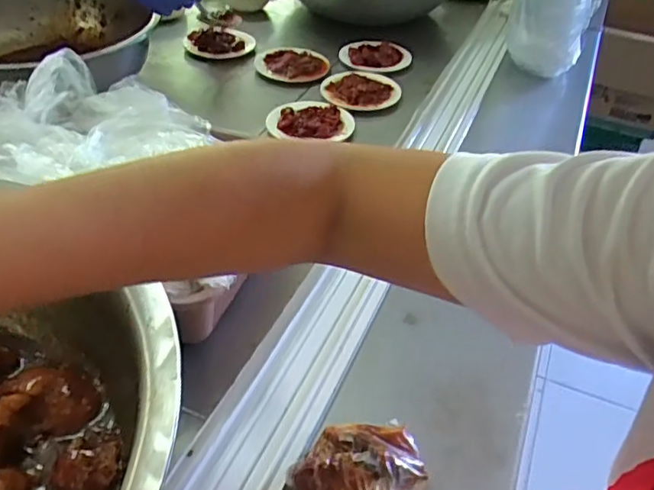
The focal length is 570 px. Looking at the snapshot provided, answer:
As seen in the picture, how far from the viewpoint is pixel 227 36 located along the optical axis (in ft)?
3.846

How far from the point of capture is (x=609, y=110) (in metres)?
2.279

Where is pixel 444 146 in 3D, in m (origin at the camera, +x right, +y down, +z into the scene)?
(0.206, -0.174, 0.998)

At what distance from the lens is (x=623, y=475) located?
10.70 inches

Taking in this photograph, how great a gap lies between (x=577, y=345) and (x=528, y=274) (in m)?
0.052

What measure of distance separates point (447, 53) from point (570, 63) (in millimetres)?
257

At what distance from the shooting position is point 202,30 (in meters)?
1.179

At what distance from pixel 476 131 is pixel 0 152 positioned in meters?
0.811

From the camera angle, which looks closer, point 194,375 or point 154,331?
point 154,331

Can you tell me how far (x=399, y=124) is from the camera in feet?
3.373

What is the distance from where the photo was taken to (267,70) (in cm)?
112.3

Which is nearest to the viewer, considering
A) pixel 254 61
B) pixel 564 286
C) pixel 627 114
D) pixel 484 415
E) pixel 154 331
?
pixel 564 286

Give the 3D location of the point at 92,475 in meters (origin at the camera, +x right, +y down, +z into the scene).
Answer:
(-0.183, 0.181, 0.444)

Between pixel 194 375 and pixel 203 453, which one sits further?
pixel 194 375

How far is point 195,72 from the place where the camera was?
1110 mm

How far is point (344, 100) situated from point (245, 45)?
295mm

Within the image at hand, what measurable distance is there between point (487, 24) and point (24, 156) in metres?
1.098

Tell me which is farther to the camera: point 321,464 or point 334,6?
point 334,6

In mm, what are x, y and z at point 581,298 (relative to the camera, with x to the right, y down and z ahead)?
(111, 23, 247)

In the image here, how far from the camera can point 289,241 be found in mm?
294

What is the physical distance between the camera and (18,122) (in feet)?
2.222

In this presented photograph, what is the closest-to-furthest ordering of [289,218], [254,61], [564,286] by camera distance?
[564,286] < [289,218] < [254,61]

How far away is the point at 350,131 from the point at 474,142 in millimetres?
293
